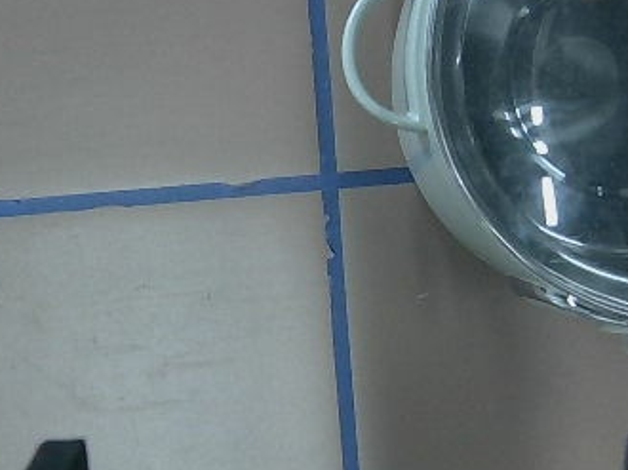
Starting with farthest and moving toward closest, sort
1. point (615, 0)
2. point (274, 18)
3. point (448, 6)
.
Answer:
point (274, 18) → point (615, 0) → point (448, 6)

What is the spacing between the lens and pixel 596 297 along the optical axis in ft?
1.330

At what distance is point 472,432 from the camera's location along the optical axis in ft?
1.791

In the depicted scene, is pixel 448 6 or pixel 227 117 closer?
pixel 448 6

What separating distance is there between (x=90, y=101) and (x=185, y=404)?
0.191 m

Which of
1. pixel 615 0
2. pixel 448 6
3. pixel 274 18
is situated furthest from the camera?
pixel 274 18

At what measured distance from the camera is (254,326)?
1.767 feet

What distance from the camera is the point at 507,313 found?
1.768 ft

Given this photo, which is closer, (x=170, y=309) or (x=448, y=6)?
(x=448, y=6)

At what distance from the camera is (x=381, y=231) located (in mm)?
533

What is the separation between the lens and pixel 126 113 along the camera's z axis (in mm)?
526

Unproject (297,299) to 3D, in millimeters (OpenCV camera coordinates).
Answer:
(-10, 39, 537)

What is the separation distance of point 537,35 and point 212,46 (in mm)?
184

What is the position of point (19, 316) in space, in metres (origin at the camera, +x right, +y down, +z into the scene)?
(-0.179, 0.050, 0.537)

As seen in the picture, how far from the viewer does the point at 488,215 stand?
0.402 m

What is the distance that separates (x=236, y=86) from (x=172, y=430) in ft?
0.700

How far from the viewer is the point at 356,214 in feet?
1.746

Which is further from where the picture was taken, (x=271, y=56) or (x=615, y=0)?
(x=271, y=56)

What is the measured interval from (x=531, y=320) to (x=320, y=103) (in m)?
0.182

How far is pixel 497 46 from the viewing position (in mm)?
477

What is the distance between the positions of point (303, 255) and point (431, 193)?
0.096m

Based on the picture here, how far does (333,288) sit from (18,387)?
20.3cm

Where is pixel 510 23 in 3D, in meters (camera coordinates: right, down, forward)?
(0.105, -0.113, 0.480)
